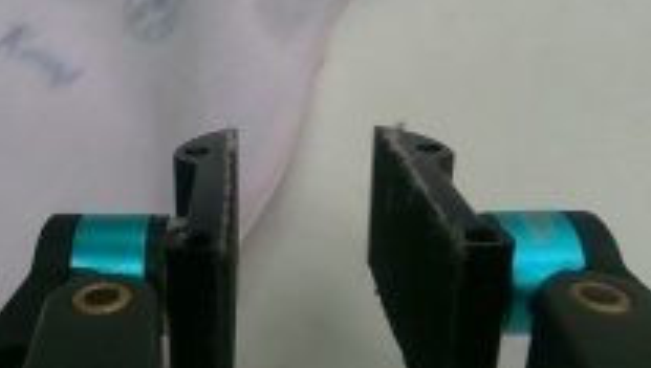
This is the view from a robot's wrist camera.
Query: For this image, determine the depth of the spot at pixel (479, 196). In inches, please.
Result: 5.7 in
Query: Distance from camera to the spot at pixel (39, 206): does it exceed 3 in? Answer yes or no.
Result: yes
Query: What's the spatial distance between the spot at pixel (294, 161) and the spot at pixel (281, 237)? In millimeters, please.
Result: 17 mm
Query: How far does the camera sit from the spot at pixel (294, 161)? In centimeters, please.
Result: 14.6 cm
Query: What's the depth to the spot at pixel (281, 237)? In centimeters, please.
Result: 14.0 cm
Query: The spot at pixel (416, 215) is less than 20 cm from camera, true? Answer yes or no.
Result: yes
